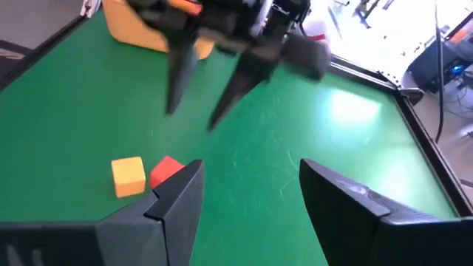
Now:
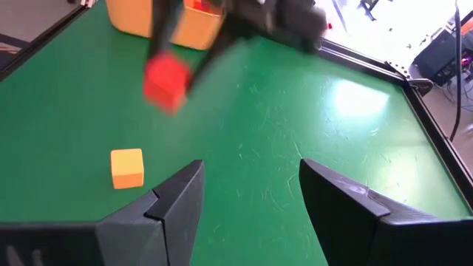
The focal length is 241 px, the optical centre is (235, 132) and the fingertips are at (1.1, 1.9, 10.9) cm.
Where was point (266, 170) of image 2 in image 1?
[259, 178]
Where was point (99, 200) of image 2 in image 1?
[99, 204]
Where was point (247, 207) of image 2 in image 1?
[241, 215]
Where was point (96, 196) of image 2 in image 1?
[96, 201]
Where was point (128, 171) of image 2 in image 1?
[130, 179]
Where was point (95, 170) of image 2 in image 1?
[95, 176]
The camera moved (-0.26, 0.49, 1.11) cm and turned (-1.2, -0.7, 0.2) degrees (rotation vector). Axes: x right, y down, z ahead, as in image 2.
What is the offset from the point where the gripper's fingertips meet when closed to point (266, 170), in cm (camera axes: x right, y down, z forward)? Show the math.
Same point in image 1: (259, 178)
Lens distortion: small
Without the rotation = (259, 178) rotated by (1.2, 0.7, -0.2) degrees = (262, 173)
Shift in x = 262 - 266 = -4 px, too small to triangulate
Estimated depth ≈ 32.3 cm
Right of the camera = (x - centre x) · depth / focal length = (266 - 235) · 32.3 / 241 = 4.2 cm
Down from the camera = (y - centre y) · depth / focal length = (170 - 132) · 32.3 / 241 = 5.1 cm
Offset = (right, down, depth) - fingertips = (4.2, 5.1, 32.3) - (1.1, 1.9, 10.9) = (3.1, 3.2, 21.4) cm
Between the fingers? no
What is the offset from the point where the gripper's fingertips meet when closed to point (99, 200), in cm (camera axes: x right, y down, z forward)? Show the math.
Same point in image 1: (99, 204)
Lens distortion: small
Without the rotation = (99, 204) rotated by (1.2, 0.7, -0.2) degrees = (104, 199)
Shift in x = 104 - 99 = 5 px, too small to triangulate
Estimated depth ≈ 23.8 cm
Right of the camera ≈ -13.6 cm
Down from the camera ≈ 6.9 cm
Offset = (right, down, depth) - fingertips = (-13.6, 6.9, 23.8) - (1.1, 1.9, 10.9) = (-14.7, 5.0, 12.9) cm
Between the fingers? no
